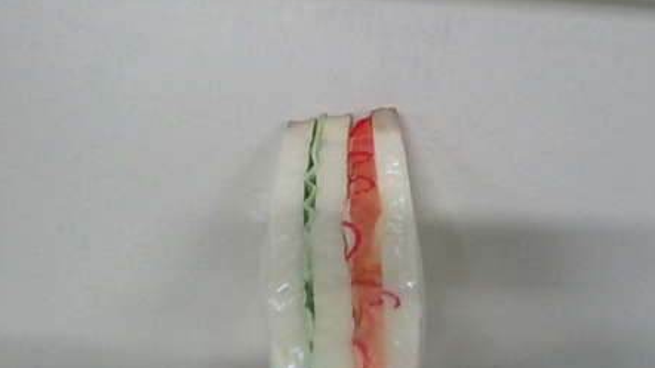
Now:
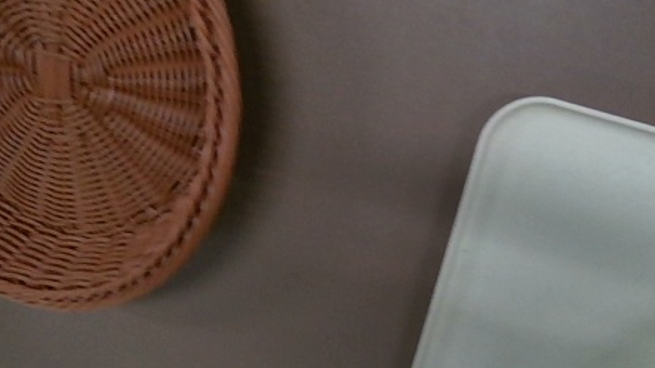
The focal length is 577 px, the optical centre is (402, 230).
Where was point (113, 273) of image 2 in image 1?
out of view
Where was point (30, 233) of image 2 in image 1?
out of view
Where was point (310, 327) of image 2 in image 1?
out of view
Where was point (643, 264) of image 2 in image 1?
[157, 163]
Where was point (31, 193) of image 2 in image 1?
out of view
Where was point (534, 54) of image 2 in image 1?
out of view
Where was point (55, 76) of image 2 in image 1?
out of view
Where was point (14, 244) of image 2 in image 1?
out of view
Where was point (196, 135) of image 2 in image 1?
out of view
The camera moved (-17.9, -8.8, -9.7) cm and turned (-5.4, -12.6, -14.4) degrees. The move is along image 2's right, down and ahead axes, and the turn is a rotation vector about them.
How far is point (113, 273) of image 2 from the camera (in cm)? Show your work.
Match in image 1: out of view, so can't triangulate
Depth by eye ≈ 36.9 cm
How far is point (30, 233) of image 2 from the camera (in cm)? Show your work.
Match in image 1: out of view, so can't triangulate
Depth by eye ≈ 40.7 cm
